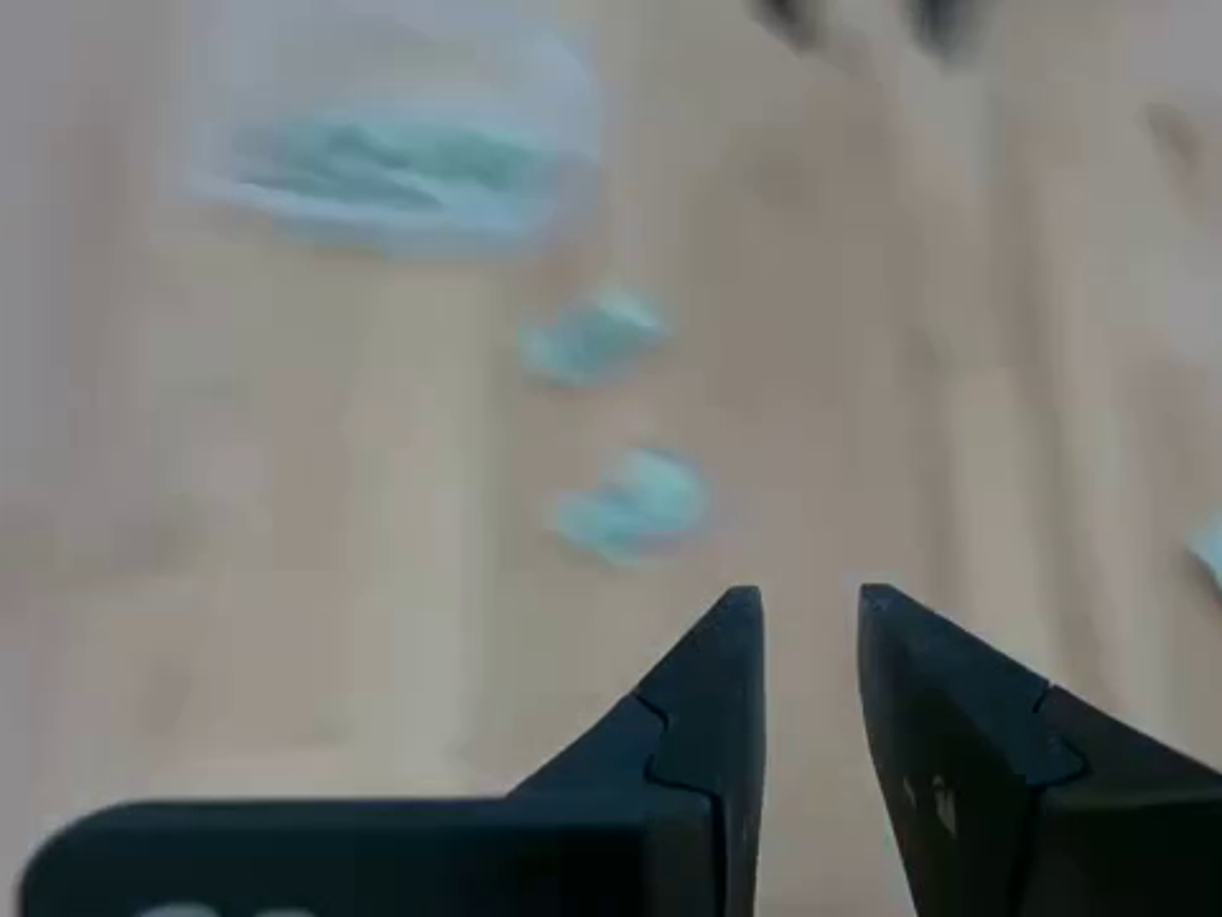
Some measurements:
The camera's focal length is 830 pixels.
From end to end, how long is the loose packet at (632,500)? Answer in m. Approximately 0.058 m.
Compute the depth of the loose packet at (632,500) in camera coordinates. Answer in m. Approximately 0.333 m.
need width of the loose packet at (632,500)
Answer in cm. Approximately 3.3 cm.
